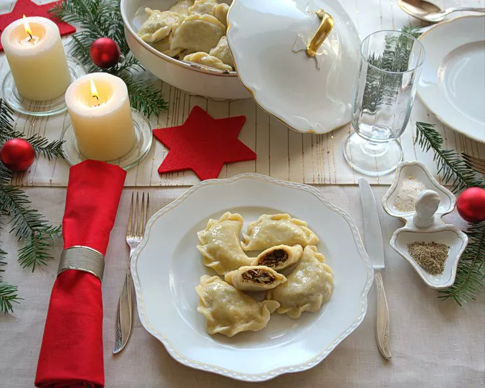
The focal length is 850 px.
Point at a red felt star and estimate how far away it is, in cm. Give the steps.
Pixel: (203, 144)
Edge pixels: (165, 145), (248, 147)
Size in the image = sqrt((248 - 165)^2 + (147 - 145)^2) = 83 px
Physical size ≈ 10.2 cm
Depth = focal length * physical size / size in the image = 850 * 10.2 / 83 = 104.5 cm
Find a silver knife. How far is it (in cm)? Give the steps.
Pixel: (377, 264)
Edge pixels: (364, 179), (387, 358)
Size in the image = sqrt((387 - 364)^2 + (358 - 179)^2) = 180 px
Physical size ≈ 19.9 cm
Depth = focal length * physical size / size in the image = 850 * 19.9 / 180 = 94.0 cm
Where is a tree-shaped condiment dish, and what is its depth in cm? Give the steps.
Pixel: (425, 221)
Edge pixels: (404, 162), (447, 286)
Size in the image = sqrt((447 - 404)^2 + (286 - 162)^2) = 131 px
Physical size ≈ 14.3 cm
Depth = focal length * physical size / size in the image = 850 * 14.3 / 131 = 92.8 cm
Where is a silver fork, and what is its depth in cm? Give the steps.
Pixel: (128, 283)
Edge pixels: (118, 352), (144, 193)
Size in the image = sqrt((144 - 118)^2 + (352 - 193)^2) = 161 px
Physical size ≈ 17.1 cm
Depth = focal length * physical size / size in the image = 850 * 17.1 / 161 = 90.3 cm
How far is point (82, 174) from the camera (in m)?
0.972
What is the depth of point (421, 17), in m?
1.177
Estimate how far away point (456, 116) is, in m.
1.048
